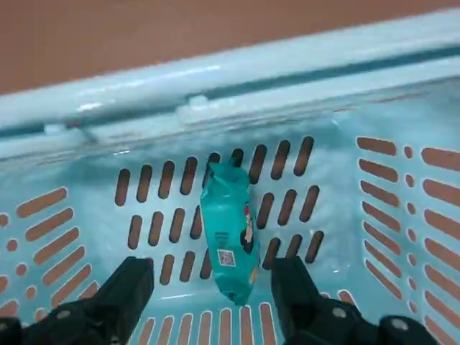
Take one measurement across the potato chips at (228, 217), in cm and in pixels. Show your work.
Physical size ~ 12.4 cm
Opposite edges: (220, 163), (242, 305)
Size in pixels = sqrt((242 - 220)**2 + (305 - 163)**2) = 144 px
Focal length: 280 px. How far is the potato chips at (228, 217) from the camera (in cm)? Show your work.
Depth = focal length * physical size / size in pixels = 280 * 12.4 / 144 = 24.1 cm
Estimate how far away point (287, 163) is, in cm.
26.0
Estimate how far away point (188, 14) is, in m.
0.233
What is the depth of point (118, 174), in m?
0.265
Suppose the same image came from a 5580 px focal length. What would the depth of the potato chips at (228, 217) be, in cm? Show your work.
Depth = focal length * physical size / size in pixels = 5580 * 12.4 / 144 = 480.5 cm
